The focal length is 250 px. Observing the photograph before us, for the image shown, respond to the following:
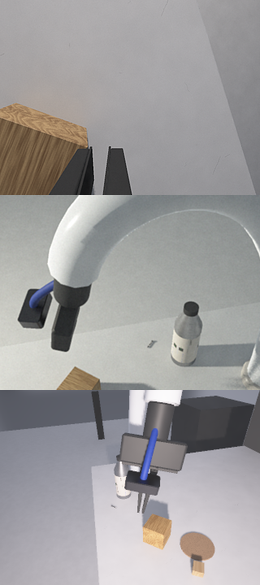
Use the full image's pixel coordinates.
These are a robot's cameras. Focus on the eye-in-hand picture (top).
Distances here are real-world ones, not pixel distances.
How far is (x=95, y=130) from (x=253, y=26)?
3.538 feet

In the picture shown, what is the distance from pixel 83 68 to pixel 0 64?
0.066 metres

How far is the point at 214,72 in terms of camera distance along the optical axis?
238mm

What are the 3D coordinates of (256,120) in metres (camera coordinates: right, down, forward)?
(0.559, 0.102, 1.122)

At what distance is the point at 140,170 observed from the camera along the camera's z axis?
0.232 meters

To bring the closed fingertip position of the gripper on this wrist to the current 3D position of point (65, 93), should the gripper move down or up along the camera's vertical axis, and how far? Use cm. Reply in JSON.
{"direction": "up", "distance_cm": 2.9}

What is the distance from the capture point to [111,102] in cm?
22.2

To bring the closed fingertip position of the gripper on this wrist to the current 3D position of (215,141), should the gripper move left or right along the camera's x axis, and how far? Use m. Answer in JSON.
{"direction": "right", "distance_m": 0.093}

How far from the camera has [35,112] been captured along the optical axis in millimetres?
202

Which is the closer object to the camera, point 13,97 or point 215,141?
point 13,97

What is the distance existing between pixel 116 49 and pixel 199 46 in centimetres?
7.8

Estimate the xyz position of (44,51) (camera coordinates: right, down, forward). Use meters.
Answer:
(-0.071, -0.038, 0.209)

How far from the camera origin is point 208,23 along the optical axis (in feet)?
3.427

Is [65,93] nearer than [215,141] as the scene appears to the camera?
Yes

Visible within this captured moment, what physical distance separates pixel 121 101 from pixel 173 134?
0.058 m

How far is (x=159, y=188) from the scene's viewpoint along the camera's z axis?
23.7 cm

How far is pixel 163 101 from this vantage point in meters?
0.231

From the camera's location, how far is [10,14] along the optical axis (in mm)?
202

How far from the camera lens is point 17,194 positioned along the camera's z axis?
0.507ft

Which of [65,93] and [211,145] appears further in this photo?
[211,145]

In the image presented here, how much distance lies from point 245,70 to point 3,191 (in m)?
1.115

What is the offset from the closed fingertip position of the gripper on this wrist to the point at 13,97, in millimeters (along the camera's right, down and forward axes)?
(-84, -26, 110)

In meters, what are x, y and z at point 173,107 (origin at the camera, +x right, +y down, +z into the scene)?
(0.040, 0.009, 0.233)

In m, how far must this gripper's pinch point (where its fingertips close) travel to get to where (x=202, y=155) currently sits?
0.169

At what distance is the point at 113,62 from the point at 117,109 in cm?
4.1
